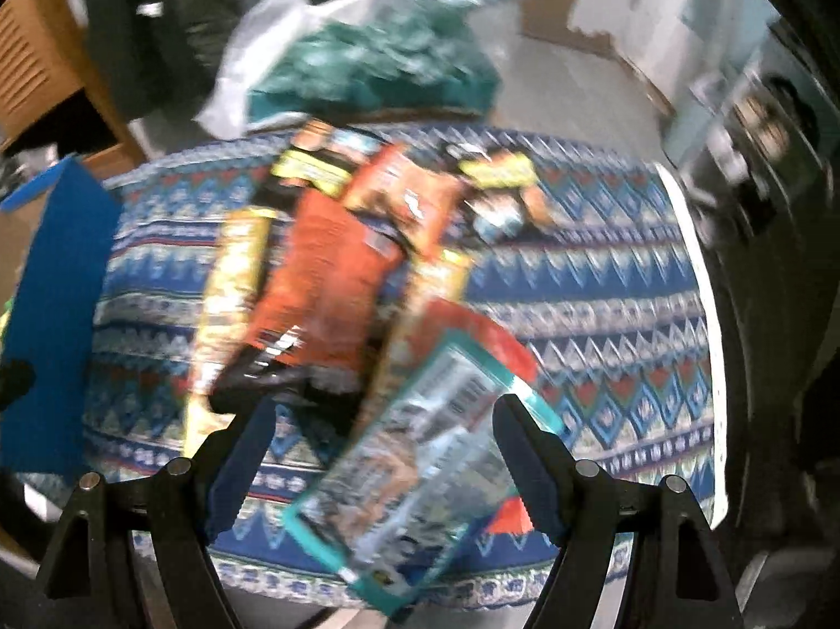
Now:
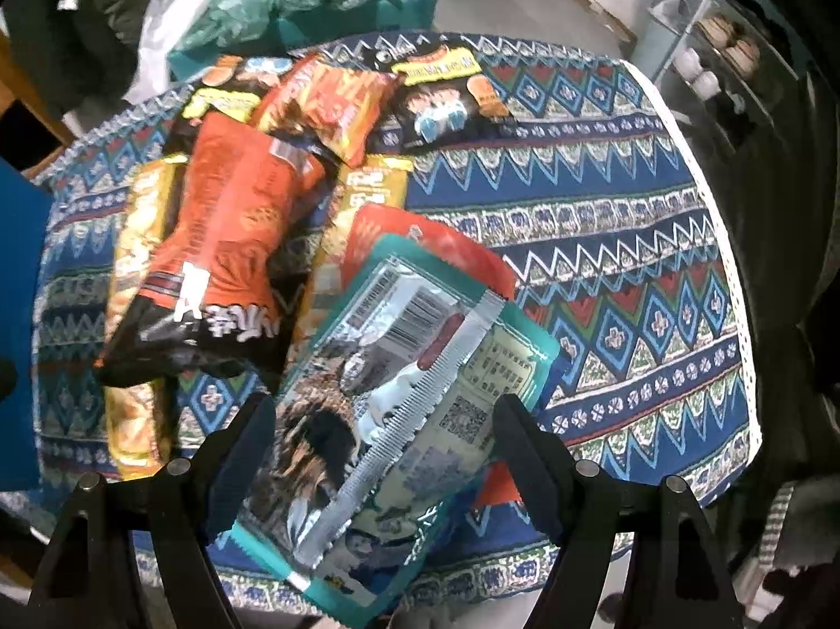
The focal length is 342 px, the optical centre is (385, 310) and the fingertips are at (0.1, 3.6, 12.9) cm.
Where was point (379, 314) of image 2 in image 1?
[441, 389]
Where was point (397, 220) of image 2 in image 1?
[458, 316]
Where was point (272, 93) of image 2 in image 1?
[361, 174]
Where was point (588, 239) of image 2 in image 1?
[599, 336]
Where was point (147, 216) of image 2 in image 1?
[239, 264]
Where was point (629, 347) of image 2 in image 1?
[617, 425]
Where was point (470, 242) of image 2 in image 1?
[508, 334]
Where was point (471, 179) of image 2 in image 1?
[515, 277]
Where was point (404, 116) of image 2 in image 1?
[468, 212]
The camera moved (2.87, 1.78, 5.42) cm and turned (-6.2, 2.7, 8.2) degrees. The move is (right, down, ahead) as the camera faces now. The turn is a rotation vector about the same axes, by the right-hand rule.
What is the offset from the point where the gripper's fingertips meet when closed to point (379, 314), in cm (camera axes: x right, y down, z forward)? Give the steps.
Match in image 1: (441, 389)
Lens distortion: small
Corrected for the turn = (441, 389) rotated by (6.2, -2.7, -8.2) degrees = (432, 343)
Disparity in x = 432 − 379 = 53 px
Pixels from centre = 432 − 385 = 47 px
Depth = (focal length × move right − pixels from centre × move ahead) ÷ disparity = (342 × 2.87 − 47 × 5.42) ÷ 53 = (981.54 − 254.74) ÷ 53 = 726.8 ÷ 53 = 13.7 cm
Right of the camera = (x − centre x) × depth ÷ focal length = (379 − 385) × 13.7 ÷ 342 = -0.2 cm
Down from the camera = (y − centre y) × depth ÷ focal length = (314 − 310) × 13.7 ÷ 342 = 0.2 cm
Offset = (right, down, depth) − fingertips = (-0.2, 0.2, 13.7) − (0.1, 3.6, 12.9) = (-0.3, -3.4, 0.8) cm
Would closing now pinch that exact spot? no
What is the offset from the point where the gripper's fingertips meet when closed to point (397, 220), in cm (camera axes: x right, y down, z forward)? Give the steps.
Match in image 1: (458, 316)
Lens distortion: small
Corrected for the turn = (458, 316) rotated by (6.2, -2.7, -8.2) degrees = (439, 270)
Disparity in y = 270 − 220 = 50 px
Pixels from centre = 270 − 310 = -40 px
Depth = (focal length × move down − pixels from centre × move ahead) ÷ disparity = (342 × 1.78 − (-40) × 5.42) ÷ 50 = (608.76 − (-216.8)) ÷ 50 = 825.56 ÷ 50 = 16.5 cm
Right of the camera ≈ 0.6 cm
Down from the camera ≈ -4.5 cm
Offset = (right, down, depth) − fingertips = (0.6, -4.5, 16.5) − (0.1, 3.6, 12.9) = (0.5, -8.1, 3.6) cm
Would closing now pinch that exact spot? no
